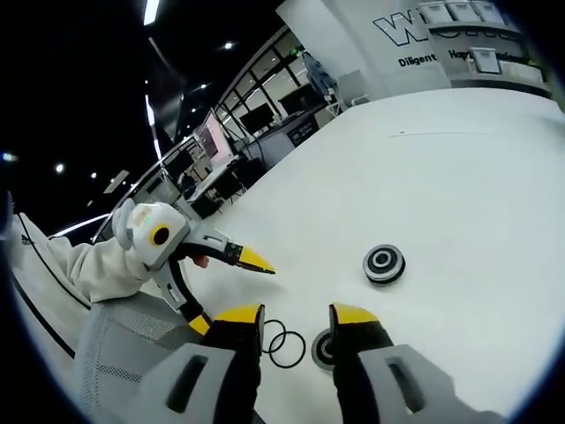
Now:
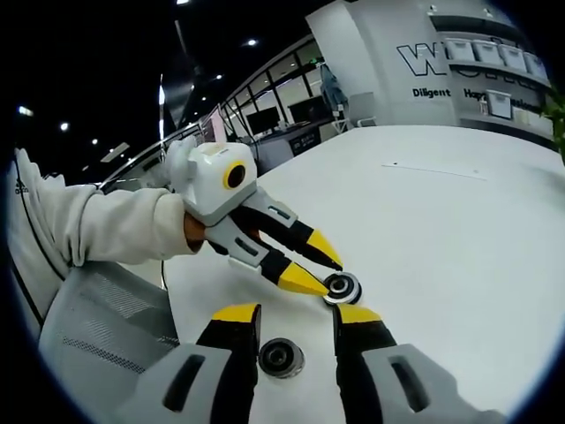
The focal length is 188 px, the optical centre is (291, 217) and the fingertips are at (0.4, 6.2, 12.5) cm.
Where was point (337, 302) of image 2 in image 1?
[380, 277]
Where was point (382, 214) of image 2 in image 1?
[403, 183]
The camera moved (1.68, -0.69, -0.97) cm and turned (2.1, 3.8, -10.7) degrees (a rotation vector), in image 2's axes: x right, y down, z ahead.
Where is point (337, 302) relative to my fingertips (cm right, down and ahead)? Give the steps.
In image 1: (380, 277)
Lens distortion: too large to triangulate
Estimated depth ≈ 16.9 cm
Right of the camera ≈ 4.6 cm
Down from the camera ≈ 8.5 cm
From the fingertips = (right, down, depth) − fingertips = (4.6, 8.5, 16.9) − (0.4, 6.2, 12.5) = (4.2, 2.3, 4.4) cm
Between the fingers? no
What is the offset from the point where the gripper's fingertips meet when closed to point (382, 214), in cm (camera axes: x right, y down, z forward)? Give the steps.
In image 1: (403, 183)
Lens distortion: too large to triangulate
Estimated depth ≈ 28.3 cm
Right of the camera ≈ 15.0 cm
Down from the camera ≈ -0.5 cm
From the fingertips = (right, down, depth) − fingertips = (15.0, -0.5, 28.3) − (0.4, 6.2, 12.5) = (14.6, -6.7, 15.8) cm
Between the fingers? no
